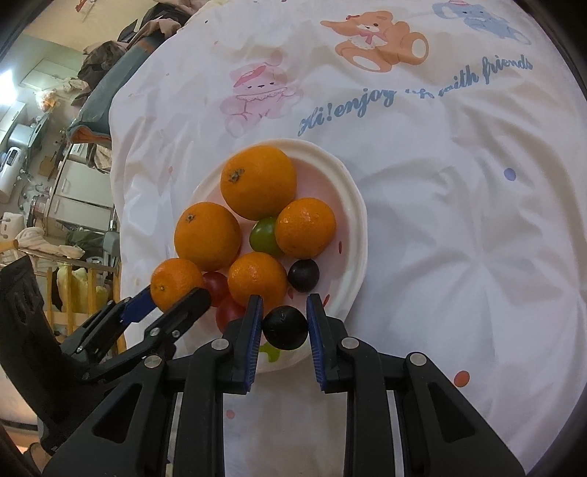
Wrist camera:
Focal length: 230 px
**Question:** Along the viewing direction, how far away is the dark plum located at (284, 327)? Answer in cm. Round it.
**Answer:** 11 cm

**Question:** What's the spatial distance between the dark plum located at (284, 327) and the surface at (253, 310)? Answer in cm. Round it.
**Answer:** 2 cm

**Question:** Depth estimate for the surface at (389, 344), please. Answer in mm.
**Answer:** 119 mm

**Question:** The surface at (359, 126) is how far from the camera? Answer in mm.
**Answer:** 156 mm

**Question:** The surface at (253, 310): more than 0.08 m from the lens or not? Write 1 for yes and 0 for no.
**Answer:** 1

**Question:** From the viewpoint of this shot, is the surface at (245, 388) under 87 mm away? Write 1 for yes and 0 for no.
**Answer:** 1

